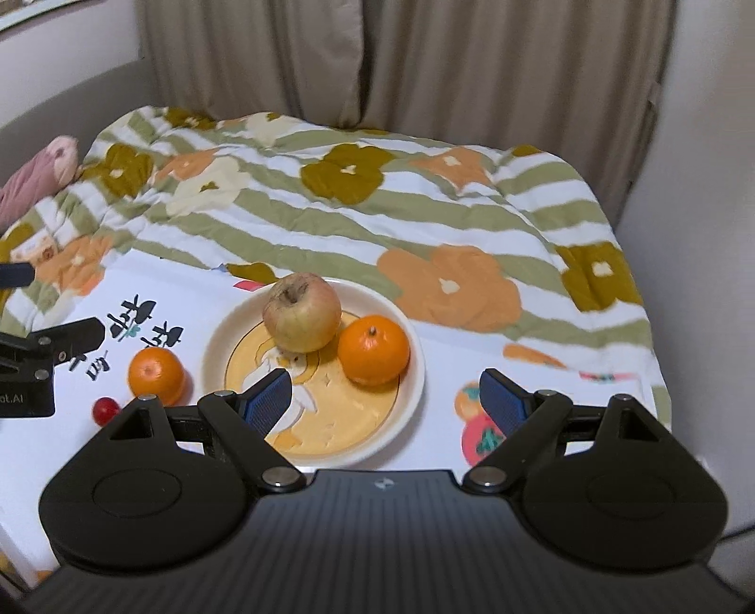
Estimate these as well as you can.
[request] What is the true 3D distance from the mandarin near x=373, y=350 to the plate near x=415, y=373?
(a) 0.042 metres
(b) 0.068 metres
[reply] a
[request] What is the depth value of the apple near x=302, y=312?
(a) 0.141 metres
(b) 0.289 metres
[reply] b
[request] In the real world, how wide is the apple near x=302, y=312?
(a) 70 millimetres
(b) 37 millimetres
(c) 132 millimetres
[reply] a
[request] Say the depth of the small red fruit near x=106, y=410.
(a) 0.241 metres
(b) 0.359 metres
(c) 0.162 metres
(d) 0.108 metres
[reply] a
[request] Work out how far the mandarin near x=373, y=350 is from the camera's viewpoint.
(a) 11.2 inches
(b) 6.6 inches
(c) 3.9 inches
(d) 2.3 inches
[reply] a
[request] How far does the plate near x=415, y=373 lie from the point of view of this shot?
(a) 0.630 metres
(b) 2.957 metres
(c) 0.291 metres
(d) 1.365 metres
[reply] c
